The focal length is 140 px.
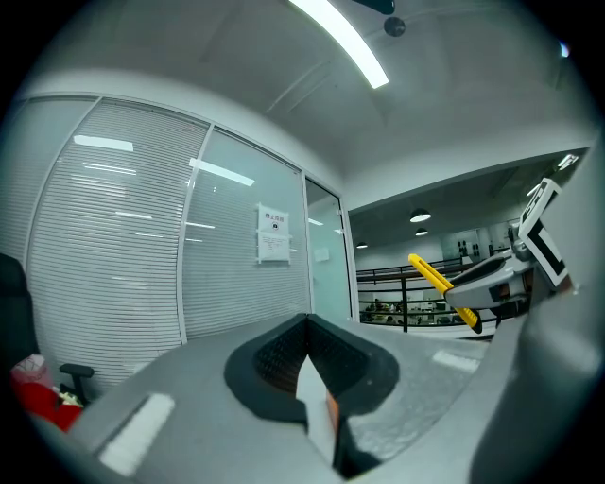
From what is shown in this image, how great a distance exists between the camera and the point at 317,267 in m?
1.608

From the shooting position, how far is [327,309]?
1628 millimetres

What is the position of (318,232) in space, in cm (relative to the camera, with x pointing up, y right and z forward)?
(14.5, 18.0, 174.8)

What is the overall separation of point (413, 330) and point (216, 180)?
109.66 inches

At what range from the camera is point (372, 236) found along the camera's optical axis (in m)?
5.489

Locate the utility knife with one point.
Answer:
(436,279)

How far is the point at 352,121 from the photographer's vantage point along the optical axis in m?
1.906

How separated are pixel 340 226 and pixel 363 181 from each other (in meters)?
0.865

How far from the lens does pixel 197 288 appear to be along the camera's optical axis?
709 millimetres

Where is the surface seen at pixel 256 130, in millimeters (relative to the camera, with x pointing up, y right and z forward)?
(1184, -489, 1228)

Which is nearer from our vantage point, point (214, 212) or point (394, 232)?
point (214, 212)

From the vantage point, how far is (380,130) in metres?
1.935

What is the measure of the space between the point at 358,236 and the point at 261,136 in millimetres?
5382

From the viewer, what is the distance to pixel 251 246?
3.354 ft

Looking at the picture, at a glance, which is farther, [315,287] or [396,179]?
[396,179]

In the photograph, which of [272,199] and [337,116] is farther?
[337,116]

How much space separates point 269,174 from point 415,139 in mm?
2259

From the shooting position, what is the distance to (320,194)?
1.941m
